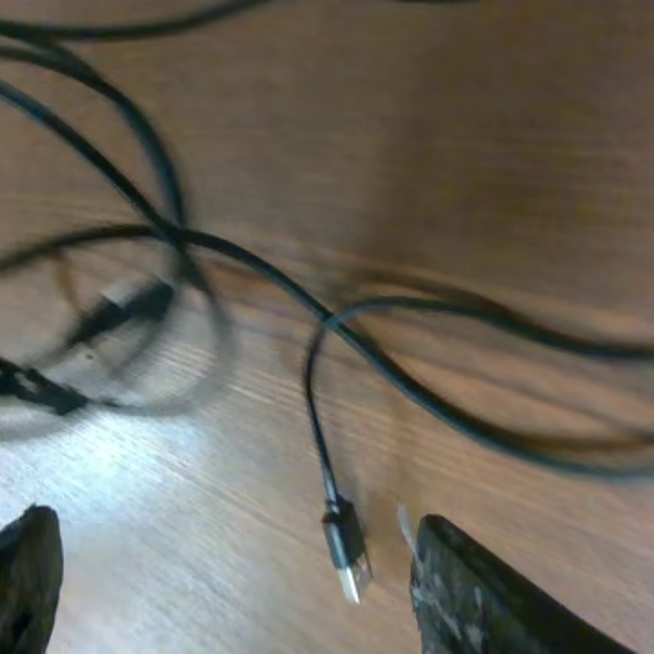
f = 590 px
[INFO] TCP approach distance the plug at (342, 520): 0.08 meters
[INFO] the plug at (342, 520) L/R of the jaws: right
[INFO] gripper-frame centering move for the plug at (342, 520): 0.03 meters right, 0.07 meters down
